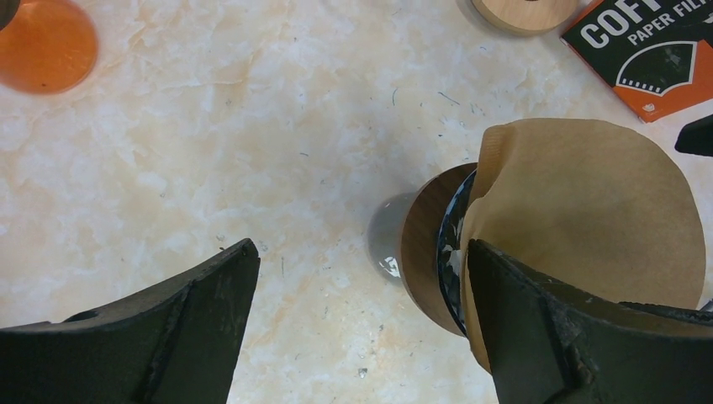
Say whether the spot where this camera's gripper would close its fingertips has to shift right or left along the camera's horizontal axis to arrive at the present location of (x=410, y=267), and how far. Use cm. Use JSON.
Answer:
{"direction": "right", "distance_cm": 2.6}

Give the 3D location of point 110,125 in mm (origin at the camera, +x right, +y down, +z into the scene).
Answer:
(-221, -67, 316)

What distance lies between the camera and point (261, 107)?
33.4 centimetres

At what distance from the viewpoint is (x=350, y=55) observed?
1.145 ft

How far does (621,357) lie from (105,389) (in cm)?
8.8

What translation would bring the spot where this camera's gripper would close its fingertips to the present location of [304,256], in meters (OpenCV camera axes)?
(-0.052, 0.030, 0.181)

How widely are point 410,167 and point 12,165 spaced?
345mm

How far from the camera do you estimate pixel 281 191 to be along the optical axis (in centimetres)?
33.1

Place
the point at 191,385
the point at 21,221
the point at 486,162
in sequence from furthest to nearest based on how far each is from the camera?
the point at 21,221
the point at 486,162
the point at 191,385

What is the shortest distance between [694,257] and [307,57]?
1.036 feet

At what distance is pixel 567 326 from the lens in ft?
0.253

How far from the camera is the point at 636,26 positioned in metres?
0.319

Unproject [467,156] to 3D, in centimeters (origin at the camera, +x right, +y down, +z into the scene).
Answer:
(10.3, -4.5, 35.8)

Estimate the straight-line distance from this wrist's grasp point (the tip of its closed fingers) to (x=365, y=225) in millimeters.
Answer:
190

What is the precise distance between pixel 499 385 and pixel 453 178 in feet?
0.372

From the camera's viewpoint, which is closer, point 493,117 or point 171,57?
point 171,57

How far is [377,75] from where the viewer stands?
1.153ft

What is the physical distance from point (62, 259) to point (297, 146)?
22.0cm

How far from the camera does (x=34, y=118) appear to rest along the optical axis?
0.308m

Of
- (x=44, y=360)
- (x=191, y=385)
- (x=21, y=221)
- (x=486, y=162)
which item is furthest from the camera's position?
(x=21, y=221)

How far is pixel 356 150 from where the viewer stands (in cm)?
34.3

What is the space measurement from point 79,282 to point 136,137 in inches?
5.18

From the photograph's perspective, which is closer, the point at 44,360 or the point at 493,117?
the point at 44,360

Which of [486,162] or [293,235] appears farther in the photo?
[293,235]

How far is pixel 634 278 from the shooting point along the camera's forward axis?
0.142 m

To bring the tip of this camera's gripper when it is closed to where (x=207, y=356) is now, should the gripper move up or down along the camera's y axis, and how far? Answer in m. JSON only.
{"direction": "down", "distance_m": 0.023}

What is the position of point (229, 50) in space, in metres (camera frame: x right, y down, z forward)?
(-0.123, -0.140, 0.334)
